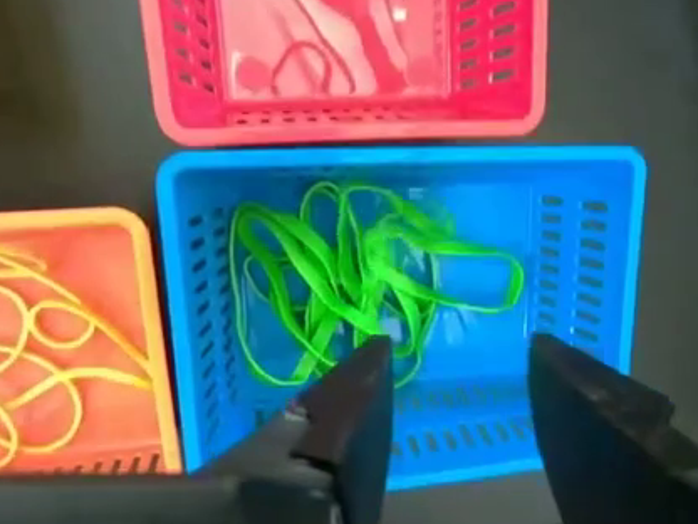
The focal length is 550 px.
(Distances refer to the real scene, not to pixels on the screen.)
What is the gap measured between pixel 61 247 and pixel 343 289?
102 millimetres

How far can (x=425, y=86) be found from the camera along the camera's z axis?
211 mm

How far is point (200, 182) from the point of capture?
172 mm

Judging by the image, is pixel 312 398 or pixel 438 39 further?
pixel 438 39

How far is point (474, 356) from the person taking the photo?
0.765ft

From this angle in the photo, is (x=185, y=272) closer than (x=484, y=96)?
Yes

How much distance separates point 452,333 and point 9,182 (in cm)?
17.7

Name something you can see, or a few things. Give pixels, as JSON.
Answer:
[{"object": "orange basket", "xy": [34, 232]}, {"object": "red basket", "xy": [353, 115]}]

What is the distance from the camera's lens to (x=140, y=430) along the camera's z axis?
223 mm

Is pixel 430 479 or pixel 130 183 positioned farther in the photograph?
pixel 130 183

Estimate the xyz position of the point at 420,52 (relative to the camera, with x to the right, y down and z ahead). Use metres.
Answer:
(0.028, -0.080, 0.209)

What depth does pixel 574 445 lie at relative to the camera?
78 mm

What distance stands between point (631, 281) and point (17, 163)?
0.221 metres

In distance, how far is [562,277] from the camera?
0.214 m

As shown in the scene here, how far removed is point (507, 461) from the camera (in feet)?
0.613

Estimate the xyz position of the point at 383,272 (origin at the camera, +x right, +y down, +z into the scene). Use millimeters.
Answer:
(14, 4, 210)

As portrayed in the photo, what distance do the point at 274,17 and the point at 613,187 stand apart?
0.445 ft

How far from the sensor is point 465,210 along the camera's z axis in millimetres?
224
